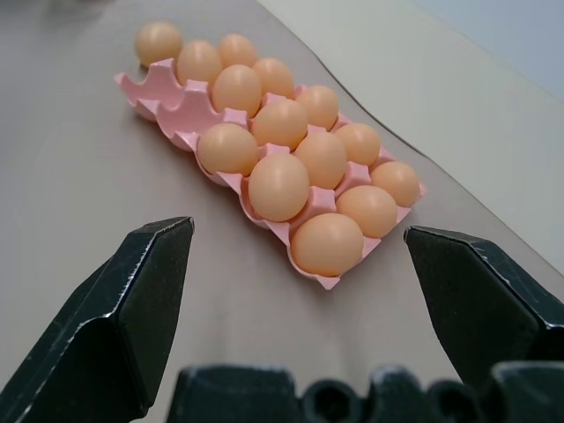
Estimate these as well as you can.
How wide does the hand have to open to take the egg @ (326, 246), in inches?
Roughly 1.7in.

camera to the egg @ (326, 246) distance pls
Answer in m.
The egg @ (326, 246) sits about 0.208m away.

